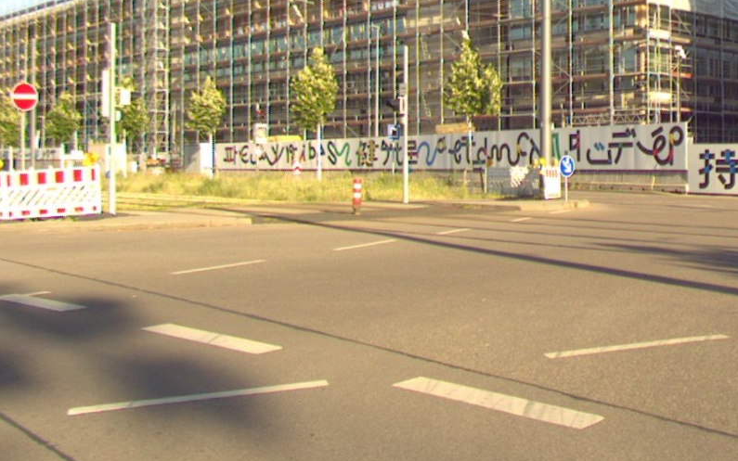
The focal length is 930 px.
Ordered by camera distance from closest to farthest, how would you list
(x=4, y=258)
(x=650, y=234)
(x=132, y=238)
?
1. (x=4, y=258)
2. (x=650, y=234)
3. (x=132, y=238)

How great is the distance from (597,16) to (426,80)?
638 inches

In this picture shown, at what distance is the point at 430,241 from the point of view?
591 inches

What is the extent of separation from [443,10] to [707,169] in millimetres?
32911

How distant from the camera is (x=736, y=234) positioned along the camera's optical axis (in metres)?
15.1

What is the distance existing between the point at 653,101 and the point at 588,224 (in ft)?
119

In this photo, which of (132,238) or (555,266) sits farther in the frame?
(132,238)

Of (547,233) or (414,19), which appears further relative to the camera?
(414,19)

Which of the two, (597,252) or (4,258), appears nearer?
(597,252)

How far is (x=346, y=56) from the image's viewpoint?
2944 inches

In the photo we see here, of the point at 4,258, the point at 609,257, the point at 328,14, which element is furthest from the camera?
the point at 328,14

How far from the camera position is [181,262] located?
1302 cm

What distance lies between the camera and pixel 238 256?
13613 millimetres

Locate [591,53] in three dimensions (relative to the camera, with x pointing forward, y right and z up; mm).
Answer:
(54619, 13508, 10426)

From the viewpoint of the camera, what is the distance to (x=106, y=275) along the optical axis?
1164cm

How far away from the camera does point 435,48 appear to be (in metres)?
66.3

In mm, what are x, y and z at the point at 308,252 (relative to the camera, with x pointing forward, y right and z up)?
(13951, -824, -290)

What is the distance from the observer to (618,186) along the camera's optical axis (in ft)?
135

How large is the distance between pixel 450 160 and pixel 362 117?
69.4 ft

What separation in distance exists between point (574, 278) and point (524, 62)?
50910 mm

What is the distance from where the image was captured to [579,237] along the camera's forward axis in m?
15.1

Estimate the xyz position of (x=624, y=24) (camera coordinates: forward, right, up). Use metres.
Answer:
(52.33, 14.95, 11.75)

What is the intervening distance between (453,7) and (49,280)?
5597 centimetres
